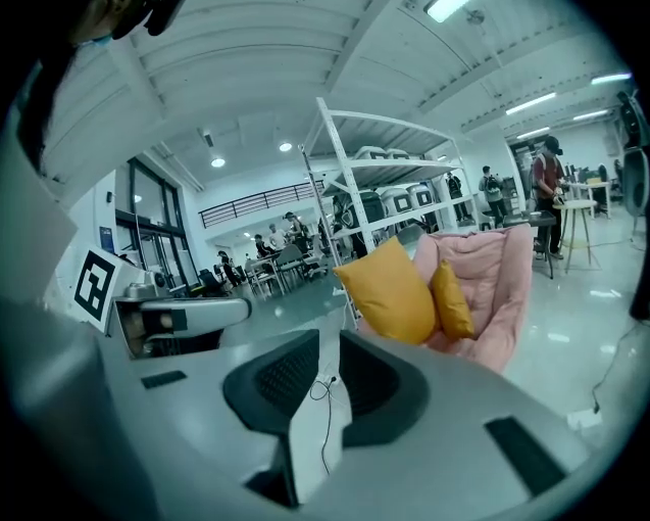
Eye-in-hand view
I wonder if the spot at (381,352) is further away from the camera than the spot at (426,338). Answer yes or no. No
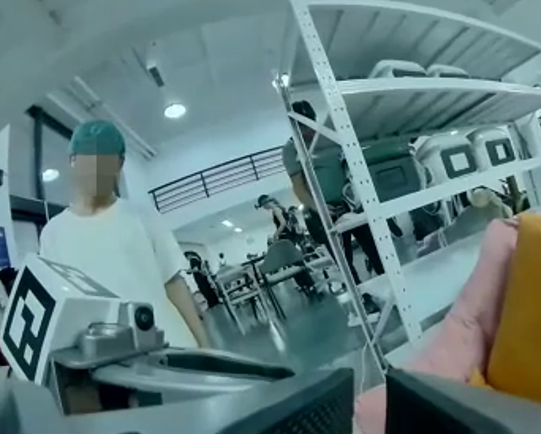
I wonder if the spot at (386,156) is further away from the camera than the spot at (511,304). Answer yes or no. Yes
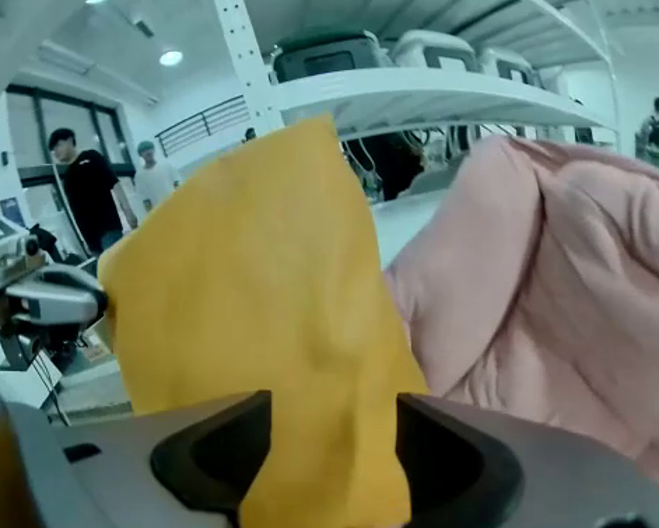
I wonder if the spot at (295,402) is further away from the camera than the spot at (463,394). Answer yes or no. No
